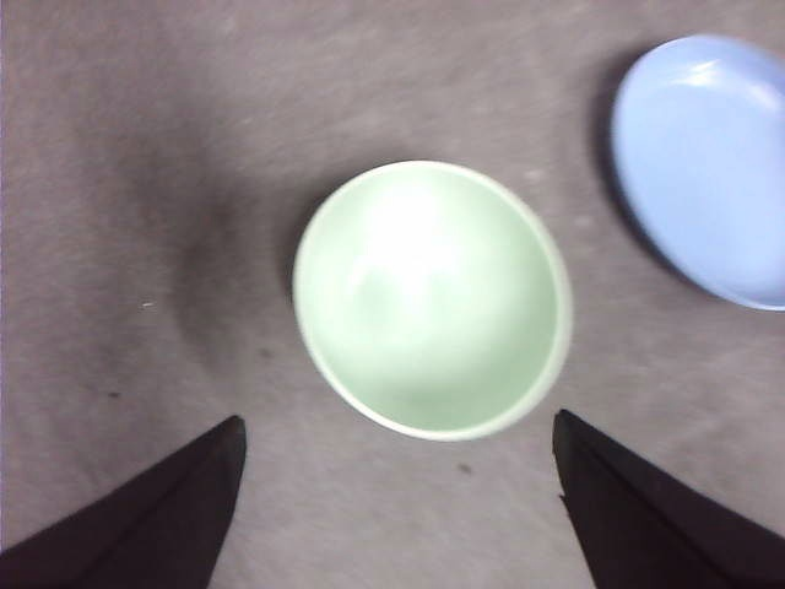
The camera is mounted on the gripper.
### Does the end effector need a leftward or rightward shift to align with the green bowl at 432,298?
Right

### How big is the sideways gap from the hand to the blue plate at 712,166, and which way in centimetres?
Right 22 centimeters

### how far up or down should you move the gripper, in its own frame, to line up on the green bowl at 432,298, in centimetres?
Down 4 centimeters

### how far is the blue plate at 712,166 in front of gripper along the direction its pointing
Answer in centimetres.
Approximately 30 centimeters

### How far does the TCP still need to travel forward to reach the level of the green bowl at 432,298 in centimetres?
Approximately 19 centimeters

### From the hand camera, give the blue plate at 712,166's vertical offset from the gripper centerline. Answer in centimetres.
Up 2 centimeters

